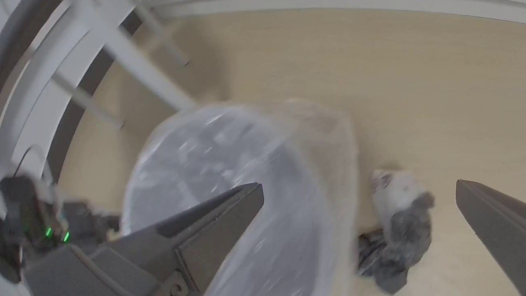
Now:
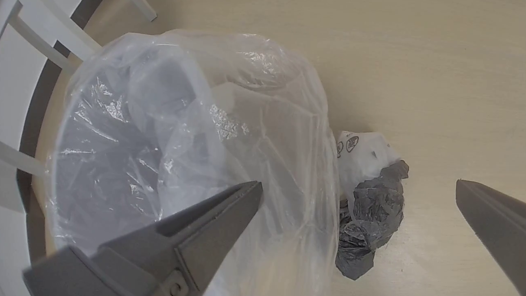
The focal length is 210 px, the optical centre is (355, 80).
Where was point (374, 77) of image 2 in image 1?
[398, 120]
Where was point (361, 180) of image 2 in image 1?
[396, 211]
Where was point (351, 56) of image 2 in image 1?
[377, 102]
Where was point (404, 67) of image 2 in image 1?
[424, 110]
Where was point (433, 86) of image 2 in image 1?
[451, 125]
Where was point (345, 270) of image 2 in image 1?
[383, 287]
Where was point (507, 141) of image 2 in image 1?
[519, 169]
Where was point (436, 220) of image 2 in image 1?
[459, 242]
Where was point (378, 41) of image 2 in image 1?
[400, 87]
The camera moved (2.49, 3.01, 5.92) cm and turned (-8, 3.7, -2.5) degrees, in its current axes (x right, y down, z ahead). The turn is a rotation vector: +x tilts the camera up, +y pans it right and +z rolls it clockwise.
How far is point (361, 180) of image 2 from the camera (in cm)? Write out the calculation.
Same point in image 1: (396, 211)
Lens distortion: too large to triangulate
Depth by eye ≈ 22.9 cm
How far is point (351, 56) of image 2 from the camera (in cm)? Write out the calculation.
Same point in image 1: (377, 102)
Lens distortion: small
With the camera's turn undone = (377, 102) rotated by (8, -3.7, 2.5) degrees = (363, 73)
Disparity in y = 73 - 56 = 17 px
Pixels from centre = 73 - 80 = -7 px
Depth = (focal length · move down - pixels from centre · move ahead) / disparity = (210 · 3.01 - (-7) · 5.92) / 17 = (632.1 - (-41.44)) / 17 = 673.54 / 17 = 39.6 cm
